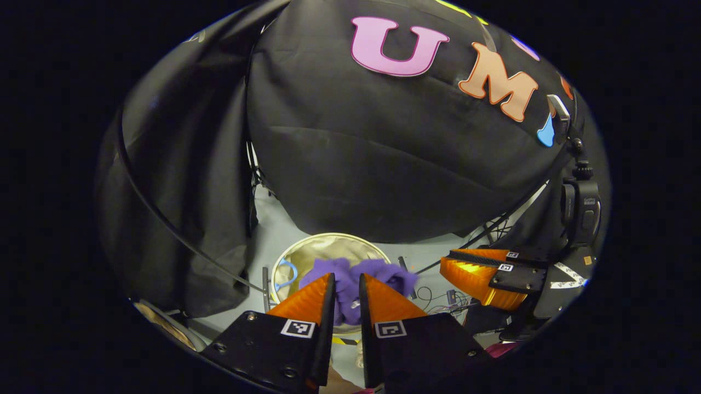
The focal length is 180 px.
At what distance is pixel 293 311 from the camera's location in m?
0.085

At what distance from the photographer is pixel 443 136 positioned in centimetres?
45.3

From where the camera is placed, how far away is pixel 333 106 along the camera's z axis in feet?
1.346

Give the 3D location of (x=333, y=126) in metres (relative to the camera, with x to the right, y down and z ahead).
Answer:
(-0.046, -0.239, 0.460)

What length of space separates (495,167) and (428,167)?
0.976 feet

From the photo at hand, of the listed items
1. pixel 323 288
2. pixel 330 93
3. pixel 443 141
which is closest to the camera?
pixel 323 288

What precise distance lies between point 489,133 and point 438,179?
10.87 inches

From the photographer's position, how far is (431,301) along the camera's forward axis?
32.77 inches

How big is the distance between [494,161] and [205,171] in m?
0.980

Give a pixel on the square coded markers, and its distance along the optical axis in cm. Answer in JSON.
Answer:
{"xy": [298, 328], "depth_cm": 6.1}

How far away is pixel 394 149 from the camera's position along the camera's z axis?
0.494 m

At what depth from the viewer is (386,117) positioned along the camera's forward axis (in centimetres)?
43.7

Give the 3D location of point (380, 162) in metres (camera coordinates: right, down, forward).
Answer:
(0.097, -0.132, 0.529)

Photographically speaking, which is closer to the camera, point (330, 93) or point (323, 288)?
point (323, 288)

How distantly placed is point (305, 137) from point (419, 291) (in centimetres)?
106.7

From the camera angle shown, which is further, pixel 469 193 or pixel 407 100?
pixel 469 193

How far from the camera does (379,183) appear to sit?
1.913ft

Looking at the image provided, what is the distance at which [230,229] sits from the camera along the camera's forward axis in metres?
0.569
